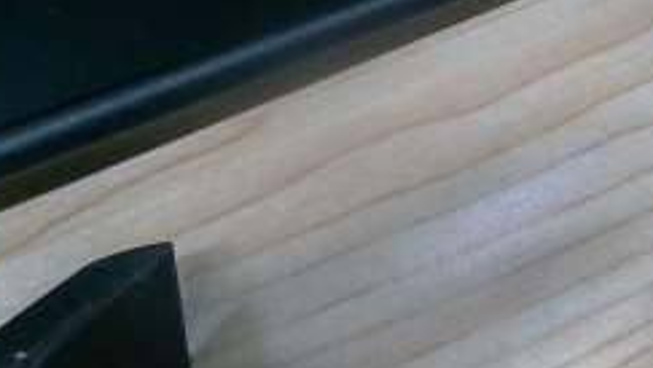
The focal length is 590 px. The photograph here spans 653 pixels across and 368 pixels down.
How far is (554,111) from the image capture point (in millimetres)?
130

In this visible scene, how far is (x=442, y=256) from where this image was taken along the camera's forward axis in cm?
12.2

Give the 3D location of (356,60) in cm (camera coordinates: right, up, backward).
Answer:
(0.7, 2.8, -13.6)

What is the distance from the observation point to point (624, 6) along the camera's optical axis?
13.7 centimetres

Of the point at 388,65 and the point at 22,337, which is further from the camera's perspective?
the point at 388,65

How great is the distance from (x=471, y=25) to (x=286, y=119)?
0.162ft

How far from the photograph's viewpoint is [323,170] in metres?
0.13

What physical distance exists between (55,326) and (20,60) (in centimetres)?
8.6

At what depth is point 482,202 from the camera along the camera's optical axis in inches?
4.90

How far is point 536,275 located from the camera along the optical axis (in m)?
0.12

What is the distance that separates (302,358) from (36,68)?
0.275 ft

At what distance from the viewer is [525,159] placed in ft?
0.42

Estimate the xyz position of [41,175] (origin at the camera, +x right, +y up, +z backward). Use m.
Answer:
(-0.059, 0.001, -0.133)

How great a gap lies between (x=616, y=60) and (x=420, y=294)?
7.3 centimetres

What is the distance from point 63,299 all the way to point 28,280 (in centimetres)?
5.9

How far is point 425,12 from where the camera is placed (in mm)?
135

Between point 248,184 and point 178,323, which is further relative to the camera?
point 248,184

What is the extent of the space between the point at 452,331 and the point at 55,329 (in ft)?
0.25

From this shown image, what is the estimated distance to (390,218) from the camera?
4.93 inches

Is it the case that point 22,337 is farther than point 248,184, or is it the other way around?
point 248,184

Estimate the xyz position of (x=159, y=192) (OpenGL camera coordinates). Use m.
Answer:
(-0.035, -0.002, -0.131)
